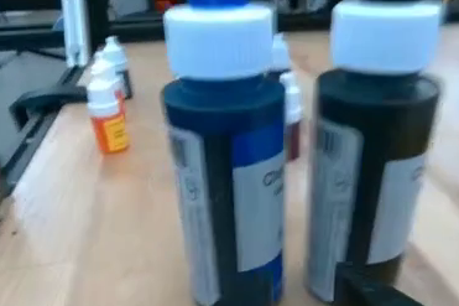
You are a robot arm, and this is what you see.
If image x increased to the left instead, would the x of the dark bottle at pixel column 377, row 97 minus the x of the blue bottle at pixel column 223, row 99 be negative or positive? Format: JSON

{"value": "negative"}

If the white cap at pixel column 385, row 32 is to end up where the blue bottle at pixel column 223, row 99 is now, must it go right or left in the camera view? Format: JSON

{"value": "left"}

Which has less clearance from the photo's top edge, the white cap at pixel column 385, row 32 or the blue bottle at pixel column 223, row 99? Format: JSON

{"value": "the white cap"}

